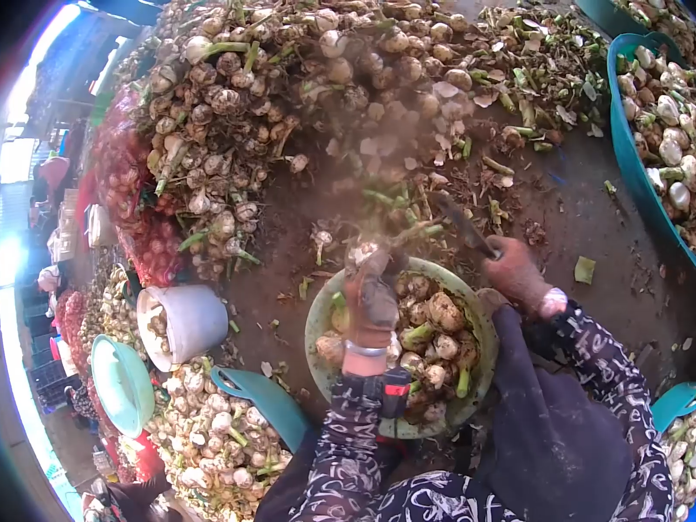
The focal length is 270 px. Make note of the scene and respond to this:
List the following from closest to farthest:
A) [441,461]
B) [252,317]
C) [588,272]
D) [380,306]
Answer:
1. [380,306]
2. [588,272]
3. [441,461]
4. [252,317]

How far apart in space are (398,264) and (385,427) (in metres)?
0.346

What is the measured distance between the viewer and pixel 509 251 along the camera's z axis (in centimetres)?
30.6

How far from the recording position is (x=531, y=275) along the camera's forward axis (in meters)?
0.288

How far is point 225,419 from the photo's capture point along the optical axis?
0.468 meters

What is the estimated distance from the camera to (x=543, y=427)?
0.414 ft

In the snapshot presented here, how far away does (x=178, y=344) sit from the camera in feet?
1.910

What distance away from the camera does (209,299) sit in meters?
0.733

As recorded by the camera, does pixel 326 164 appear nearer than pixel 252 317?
Yes

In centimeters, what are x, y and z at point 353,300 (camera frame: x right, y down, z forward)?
(0.6, 4.7, 31.8)

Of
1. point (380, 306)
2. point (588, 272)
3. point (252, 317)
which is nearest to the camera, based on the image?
point (380, 306)

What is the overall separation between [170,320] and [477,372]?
71.5 centimetres

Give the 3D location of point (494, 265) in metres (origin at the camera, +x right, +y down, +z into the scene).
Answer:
(0.187, 0.004, 0.308)

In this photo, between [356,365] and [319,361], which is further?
[319,361]

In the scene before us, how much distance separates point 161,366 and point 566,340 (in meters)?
0.932

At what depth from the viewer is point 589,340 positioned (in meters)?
0.221

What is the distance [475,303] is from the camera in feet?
1.263

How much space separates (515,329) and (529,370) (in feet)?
0.215

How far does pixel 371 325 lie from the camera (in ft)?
1.065

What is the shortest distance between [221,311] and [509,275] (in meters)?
0.774

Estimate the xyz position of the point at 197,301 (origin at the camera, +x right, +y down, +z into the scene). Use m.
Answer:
(-0.434, 0.108, 0.679)

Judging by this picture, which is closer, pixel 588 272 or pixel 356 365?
pixel 356 365

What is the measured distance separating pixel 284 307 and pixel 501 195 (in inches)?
22.80
